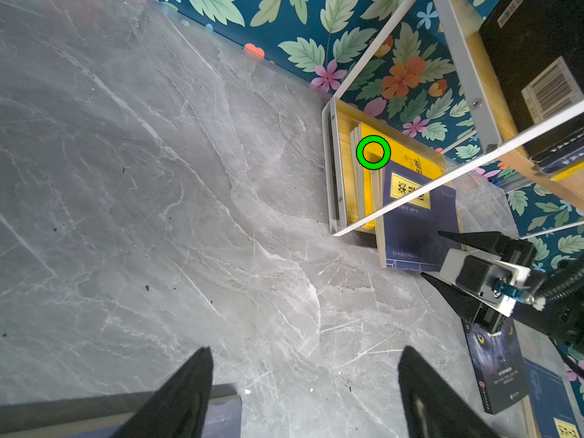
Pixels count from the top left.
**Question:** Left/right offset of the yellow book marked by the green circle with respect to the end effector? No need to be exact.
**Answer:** right by 10 cm

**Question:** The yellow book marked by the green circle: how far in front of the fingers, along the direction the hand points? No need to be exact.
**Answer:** 29 cm

